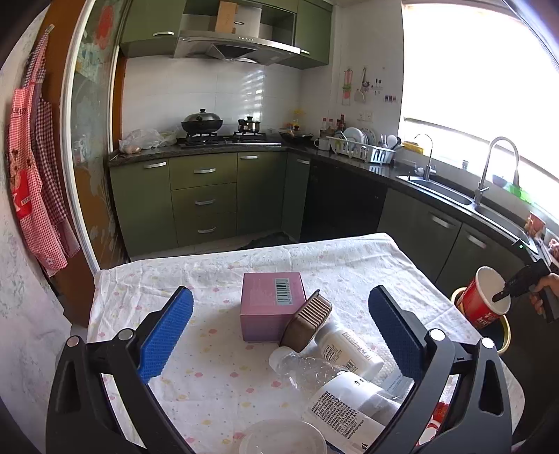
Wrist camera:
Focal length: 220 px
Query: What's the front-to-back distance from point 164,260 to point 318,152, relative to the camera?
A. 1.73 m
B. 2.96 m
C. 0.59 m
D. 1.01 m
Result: D. 1.01 m
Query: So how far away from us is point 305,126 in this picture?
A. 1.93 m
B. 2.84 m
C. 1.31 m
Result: A. 1.93 m
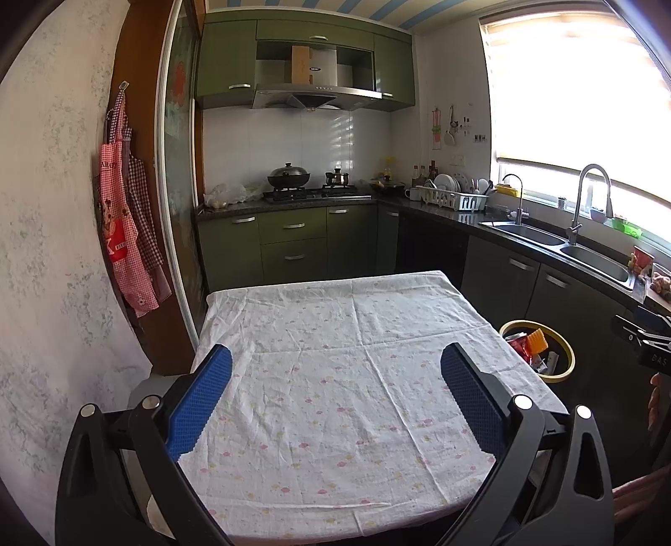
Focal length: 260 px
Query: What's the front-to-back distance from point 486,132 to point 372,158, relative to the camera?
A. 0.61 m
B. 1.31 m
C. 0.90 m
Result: C. 0.90 m
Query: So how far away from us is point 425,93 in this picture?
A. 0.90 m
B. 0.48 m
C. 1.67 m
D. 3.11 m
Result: C. 1.67 m
